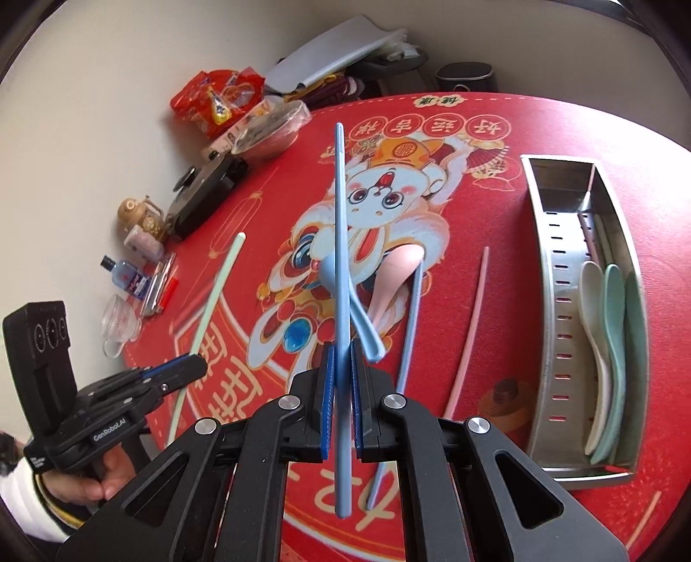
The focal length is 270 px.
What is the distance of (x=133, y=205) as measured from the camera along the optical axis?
1.734ft

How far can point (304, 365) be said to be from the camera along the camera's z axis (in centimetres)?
25.0

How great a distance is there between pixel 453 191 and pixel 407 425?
0.272 meters

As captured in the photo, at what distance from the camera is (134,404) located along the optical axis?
0.113 meters

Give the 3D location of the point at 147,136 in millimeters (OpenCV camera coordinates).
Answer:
(-574, -446, 541)

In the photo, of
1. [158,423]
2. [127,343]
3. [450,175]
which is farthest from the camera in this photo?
[127,343]

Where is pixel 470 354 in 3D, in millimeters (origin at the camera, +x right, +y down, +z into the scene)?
(100, 52, 184)

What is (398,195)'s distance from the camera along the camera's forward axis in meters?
0.303

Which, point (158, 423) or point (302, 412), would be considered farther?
point (158, 423)

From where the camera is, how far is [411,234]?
0.267m

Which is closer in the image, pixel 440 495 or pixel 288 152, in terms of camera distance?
pixel 440 495

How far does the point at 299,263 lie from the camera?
32.4 cm

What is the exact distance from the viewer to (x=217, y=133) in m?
0.624

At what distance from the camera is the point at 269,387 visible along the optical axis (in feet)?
0.842

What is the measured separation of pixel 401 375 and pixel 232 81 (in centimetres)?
89.1

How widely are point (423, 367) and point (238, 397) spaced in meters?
0.203

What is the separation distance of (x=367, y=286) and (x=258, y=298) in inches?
5.84

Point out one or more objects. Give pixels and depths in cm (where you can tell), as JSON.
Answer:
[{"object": "pink chopstick", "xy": [473, 326], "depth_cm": 19.0}, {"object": "blue chopstick", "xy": [339, 215]}, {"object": "blue spoon", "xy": [358, 311], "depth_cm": 23.6}, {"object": "glass cup", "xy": [118, 324]}, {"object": "steel utensil tray", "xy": [557, 268], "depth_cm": 17.5}, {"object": "pink spoon", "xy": [397, 268], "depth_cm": 23.5}]
